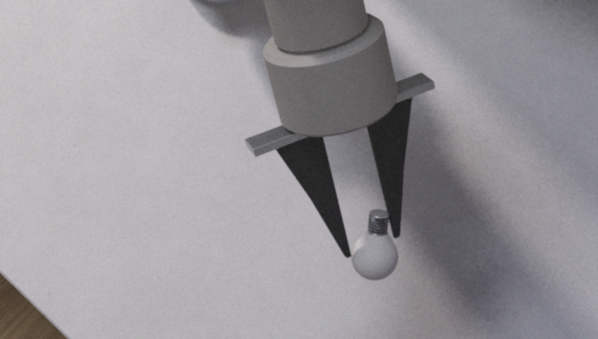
- How much is the distance from pixel (x=168, y=18) to the bulb @ (x=375, y=248)?
- Roughly 37.3 centimetres.
- Guess how far pixel (x=372, y=63) is from the lens.
- Roughly 69.3 centimetres.
- What's the range from the camera to the bulb @ (x=375, y=248)?
- Roughly 77.5 centimetres.
- What's the distance from my viewpoint to pixel (x=387, y=189)?
- Roughly 76.8 centimetres.
- Next, the distance between pixel (x=372, y=63) and pixel (x=325, y=56).
- Roughly 3.0 centimetres.
- Which is further off, pixel (x=273, y=116) or pixel (x=325, y=56)?
- Pixel (x=273, y=116).
- How far from the camera would you say pixel (x=161, y=306) is?
- Roughly 99.5 centimetres.
